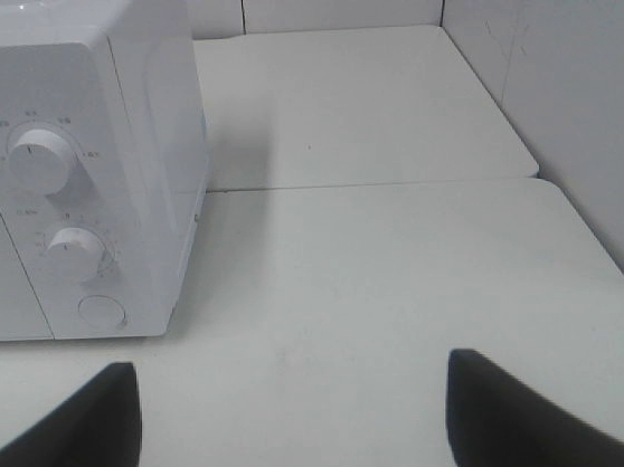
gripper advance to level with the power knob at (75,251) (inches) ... 11
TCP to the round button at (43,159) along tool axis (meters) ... 0.25
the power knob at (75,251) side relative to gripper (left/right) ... left
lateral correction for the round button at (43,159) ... left
